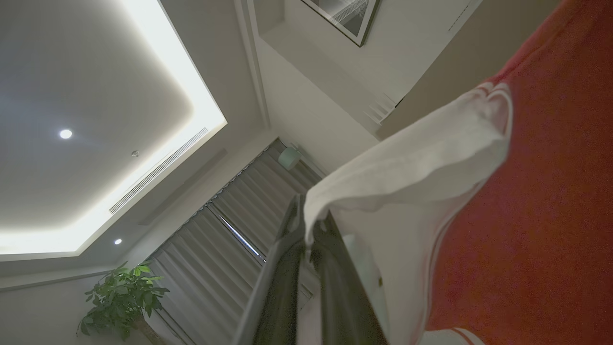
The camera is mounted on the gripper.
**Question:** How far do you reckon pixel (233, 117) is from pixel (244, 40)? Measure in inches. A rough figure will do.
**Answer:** 39 inches

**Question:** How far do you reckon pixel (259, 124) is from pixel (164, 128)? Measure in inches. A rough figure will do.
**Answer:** 55 inches

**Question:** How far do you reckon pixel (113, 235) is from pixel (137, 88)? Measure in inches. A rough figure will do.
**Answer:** 77 inches

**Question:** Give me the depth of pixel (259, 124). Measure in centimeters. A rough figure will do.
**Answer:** 353 centimeters

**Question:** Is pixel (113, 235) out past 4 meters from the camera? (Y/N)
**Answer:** N

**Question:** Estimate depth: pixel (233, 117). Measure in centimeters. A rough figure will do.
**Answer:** 292 centimeters

